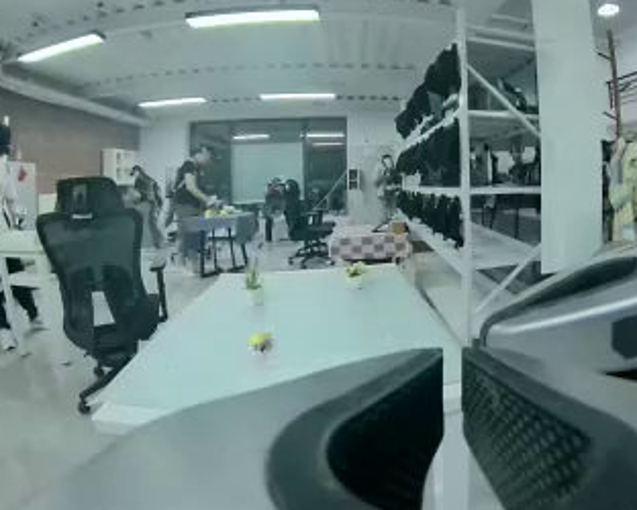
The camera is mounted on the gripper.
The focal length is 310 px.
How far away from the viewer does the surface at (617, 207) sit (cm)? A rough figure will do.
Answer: roughly 110 cm
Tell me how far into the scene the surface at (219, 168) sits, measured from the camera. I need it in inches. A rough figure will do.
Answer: roughly 220 in
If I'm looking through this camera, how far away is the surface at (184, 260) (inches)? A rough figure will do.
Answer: roughly 166 in
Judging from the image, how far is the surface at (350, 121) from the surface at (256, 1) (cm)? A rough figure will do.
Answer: roughly 279 cm
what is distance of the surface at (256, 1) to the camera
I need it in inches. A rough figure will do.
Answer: roughly 101 in
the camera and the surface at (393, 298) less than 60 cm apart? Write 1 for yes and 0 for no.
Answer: 0
